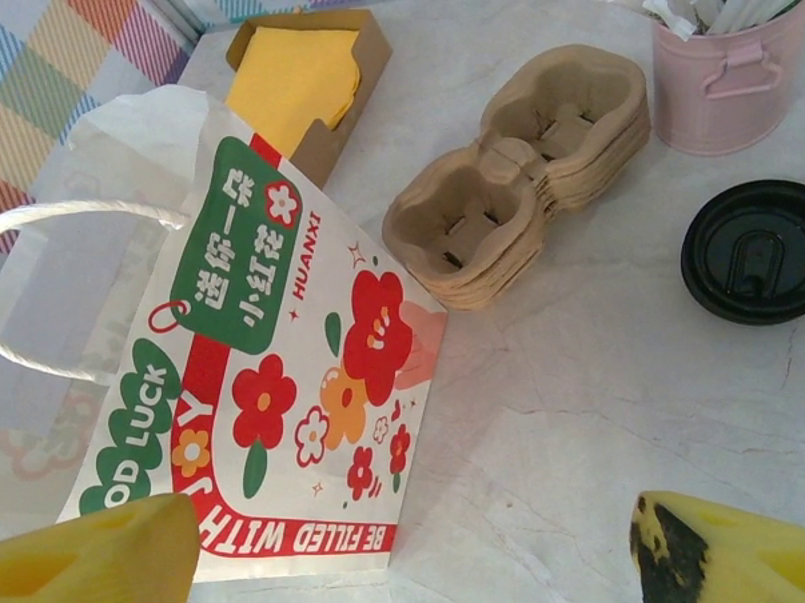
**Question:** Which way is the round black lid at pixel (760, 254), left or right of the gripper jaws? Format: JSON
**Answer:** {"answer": "right"}

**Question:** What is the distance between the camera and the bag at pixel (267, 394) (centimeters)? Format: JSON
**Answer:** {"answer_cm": 25.7}

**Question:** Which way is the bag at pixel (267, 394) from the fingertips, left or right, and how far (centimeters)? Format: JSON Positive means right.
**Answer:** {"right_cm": -7.0}

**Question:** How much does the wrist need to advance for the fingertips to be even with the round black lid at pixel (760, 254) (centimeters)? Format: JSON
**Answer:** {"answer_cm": 25.7}

